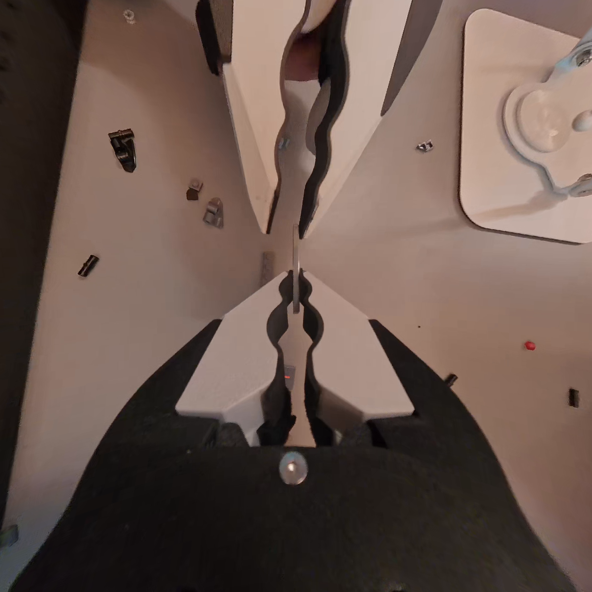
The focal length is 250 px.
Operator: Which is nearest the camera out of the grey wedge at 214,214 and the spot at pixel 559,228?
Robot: the grey wedge at 214,214
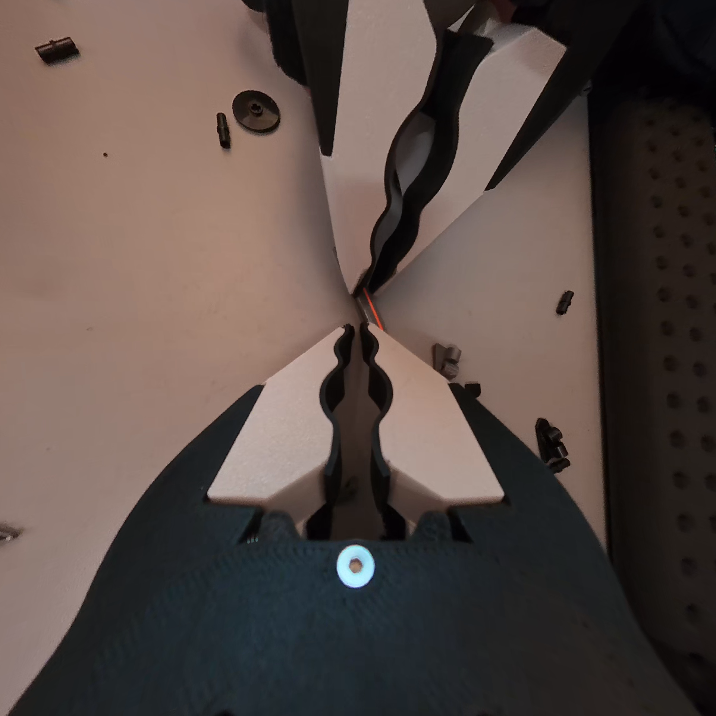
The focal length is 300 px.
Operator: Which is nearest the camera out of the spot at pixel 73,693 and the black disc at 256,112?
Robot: the spot at pixel 73,693
